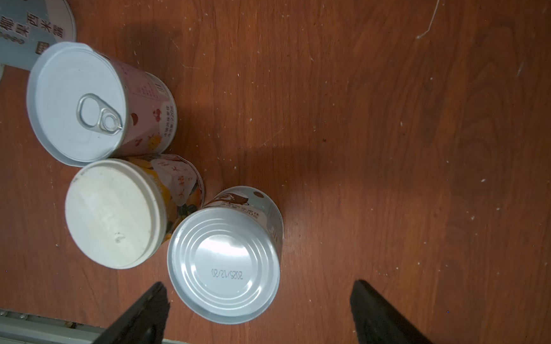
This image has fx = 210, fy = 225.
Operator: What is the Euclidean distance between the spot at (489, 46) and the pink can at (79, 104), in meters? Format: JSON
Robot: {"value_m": 0.284}
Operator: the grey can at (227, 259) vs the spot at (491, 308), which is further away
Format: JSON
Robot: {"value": "spot at (491, 308)"}
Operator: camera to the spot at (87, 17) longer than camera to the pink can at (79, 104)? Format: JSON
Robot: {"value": true}
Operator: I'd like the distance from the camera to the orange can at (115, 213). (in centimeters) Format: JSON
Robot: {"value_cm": 12.1}
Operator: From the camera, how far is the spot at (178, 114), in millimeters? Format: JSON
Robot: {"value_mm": 186}
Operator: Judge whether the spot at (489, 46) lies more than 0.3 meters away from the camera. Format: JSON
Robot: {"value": false}
